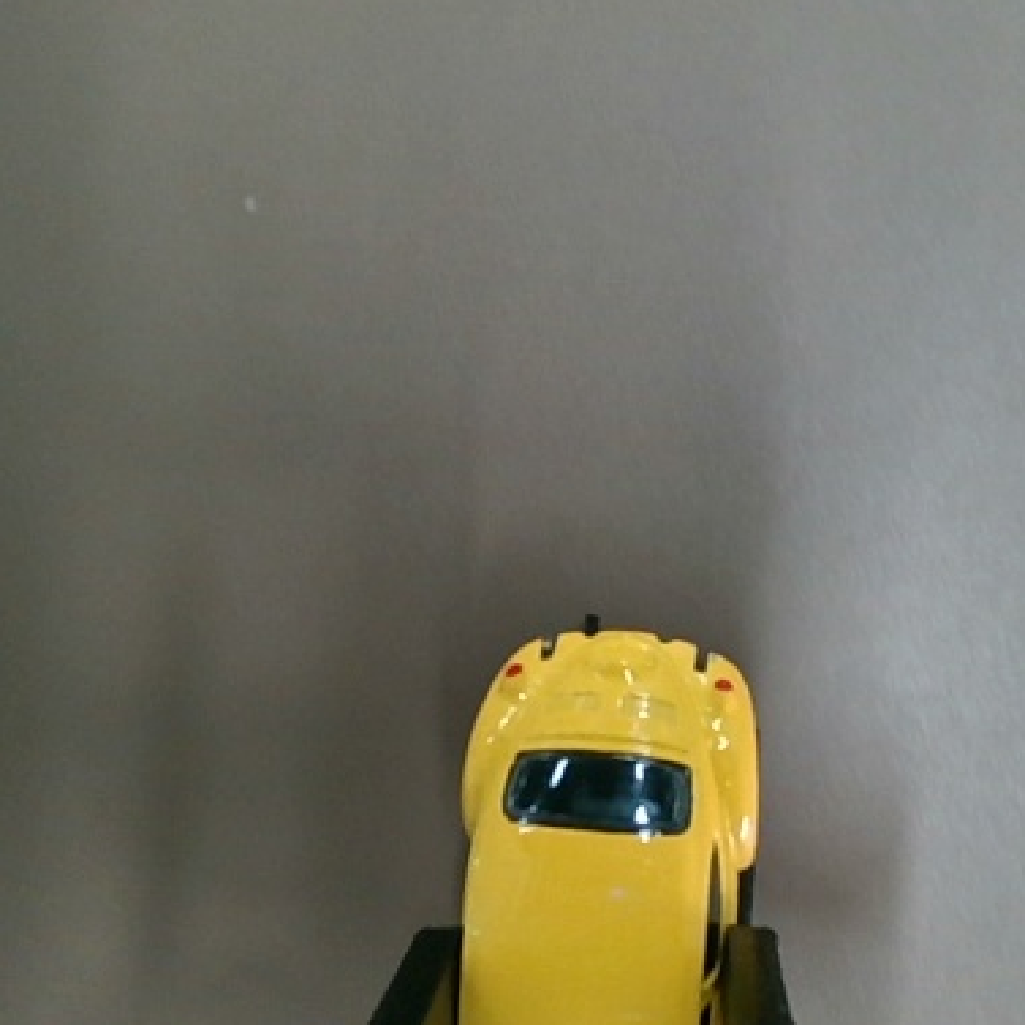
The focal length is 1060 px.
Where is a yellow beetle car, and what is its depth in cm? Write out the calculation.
Position in the image: (610, 768)
Endpoints: (462, 920), (720, 936)
Apparent span = √((720 - 462)² + (936 - 920)²) = 258 px
True span ≈ 3.4 cm
Distance = focal length · true span / apparent span = 1060 · 3.4 / 258 = 14.0 cm
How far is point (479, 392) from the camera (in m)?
0.177
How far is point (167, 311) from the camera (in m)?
0.179
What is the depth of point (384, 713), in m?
0.179
